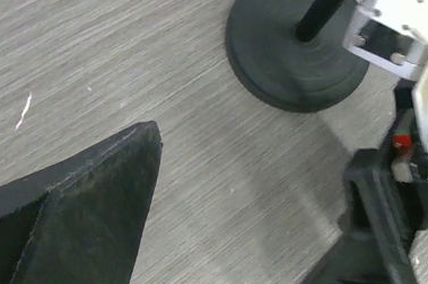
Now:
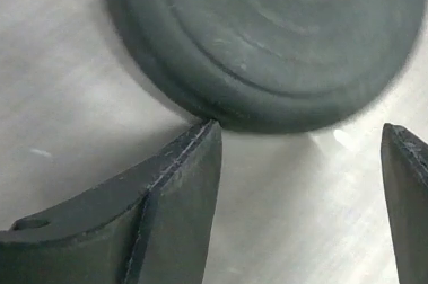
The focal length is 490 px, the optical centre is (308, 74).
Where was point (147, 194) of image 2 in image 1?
on the gripper
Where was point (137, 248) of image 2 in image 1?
on the gripper
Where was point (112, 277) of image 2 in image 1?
on the gripper
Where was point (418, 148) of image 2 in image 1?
on the gripper
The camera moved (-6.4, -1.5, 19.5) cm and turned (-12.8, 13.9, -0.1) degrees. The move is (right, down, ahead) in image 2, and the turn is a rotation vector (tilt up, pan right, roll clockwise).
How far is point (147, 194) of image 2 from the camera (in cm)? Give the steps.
Match in image 1: it moves with the camera, so can't triangulate
Depth ≈ 8.9 cm
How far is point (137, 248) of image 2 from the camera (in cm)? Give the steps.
Match in image 1: it moves with the camera, so can't triangulate
Depth ≈ 7.7 cm
